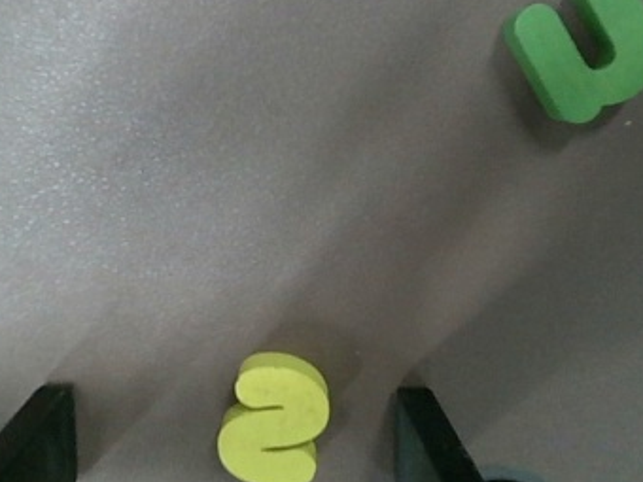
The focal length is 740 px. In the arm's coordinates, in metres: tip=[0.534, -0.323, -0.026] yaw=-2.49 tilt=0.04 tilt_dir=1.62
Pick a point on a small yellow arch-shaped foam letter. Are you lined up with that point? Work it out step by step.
Small yellow arch-shaped foam letter: pixel (263, 445)
Going straight down, the gripper lands at: (234, 410)
Gap right in the picture ~ 0.008 m
Gap up in the picture ~ 0.004 m
Picture right, in the arm's axes = (cos(yaw), sin(yaw)) = (cos(-2.49), sin(-2.49)) = (-0.795, -0.606)
Picture up, in the arm's axes = (-sin(yaw), cos(yaw)) = (0.606, -0.795)
Move = gap right * picture right + gap up * picture up = 0.008 * (-0.795, -0.606) + 0.004 * (0.606, -0.795) = (-0.004, -0.008) m
Target = tip + move = (0.534, -0.323) + (-0.004, -0.008) = (0.530, -0.331) m
Distance to move = sqrt((-0.004)**2 + (-0.008)**2) = 0.009 m
Lined up (within 0.02 m)? 0.009 < 0.02, so yes
